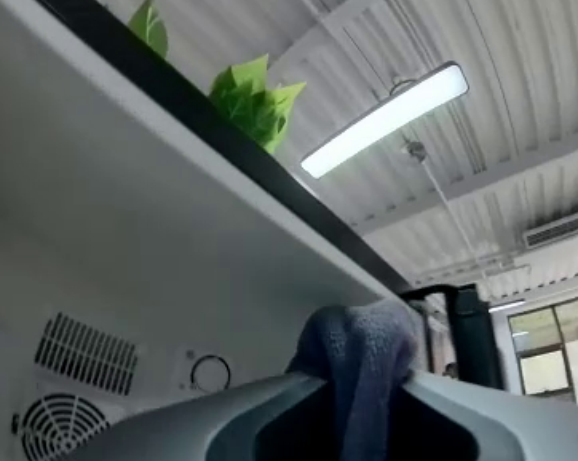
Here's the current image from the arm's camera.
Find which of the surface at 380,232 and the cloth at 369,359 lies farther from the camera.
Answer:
Between the surface at 380,232 and the cloth at 369,359, the greater distance from the camera belongs to the surface at 380,232.
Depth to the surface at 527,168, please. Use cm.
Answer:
The surface at 527,168 sits 137.2 centimetres from the camera.
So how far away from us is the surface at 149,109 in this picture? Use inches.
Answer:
The estimated depth of the surface at 149,109 from the camera is 2.8 inches.
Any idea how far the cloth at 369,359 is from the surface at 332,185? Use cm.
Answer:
The cloth at 369,359 and the surface at 332,185 are 235.2 centimetres apart.
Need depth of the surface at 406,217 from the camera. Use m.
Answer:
Looking through the camera, the surface at 406,217 is about 2.222 metres away.
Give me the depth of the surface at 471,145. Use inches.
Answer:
Looking through the camera, the surface at 471,145 is about 62.6 inches away.
